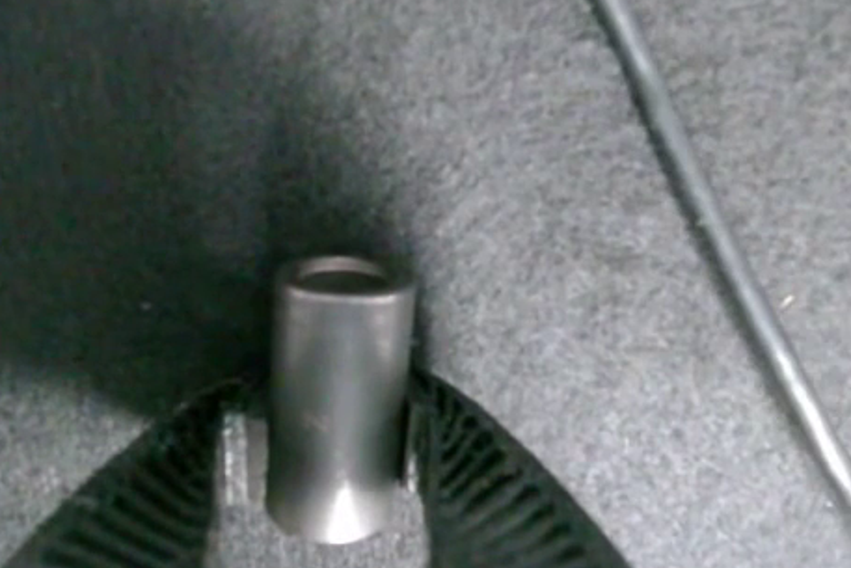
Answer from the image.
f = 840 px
Give an estimate of the overall length of the dark grey sleeve near (339, 380). In centimetres, please.

3.8 cm

Am I right that the dark grey sleeve near (339, 380) is wider than 3 cm? Reply YES or NO.

NO

Camera distance of the dark grey sleeve near (339, 380)? In centimetres, please.

10.8 cm

